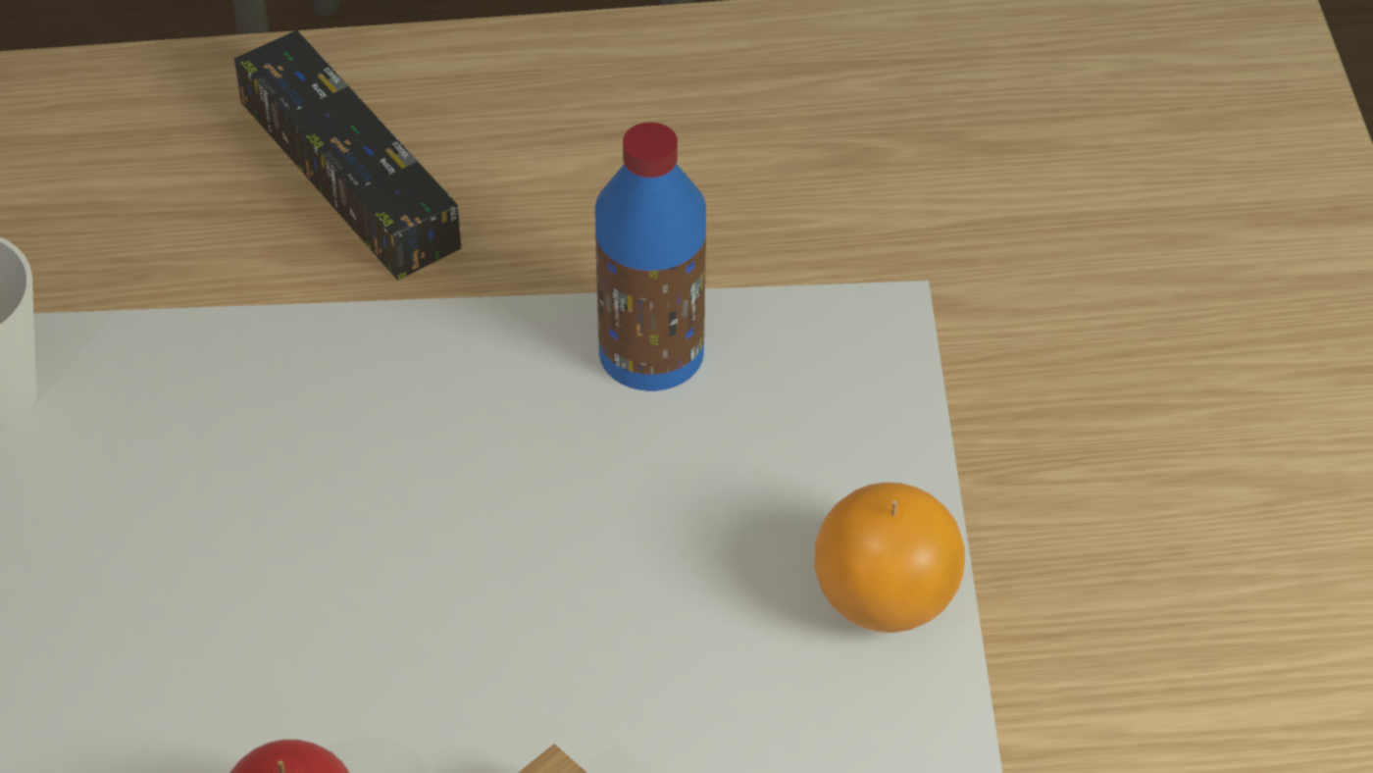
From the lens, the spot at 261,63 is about 1.77 m away.
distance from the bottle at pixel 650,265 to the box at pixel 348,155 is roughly 0.25 m
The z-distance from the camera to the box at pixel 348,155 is 1.72 m.
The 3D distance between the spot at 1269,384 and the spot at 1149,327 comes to 0.08 m.
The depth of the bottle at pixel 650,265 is 1.57 m.
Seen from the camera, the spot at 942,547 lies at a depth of 1.50 m.
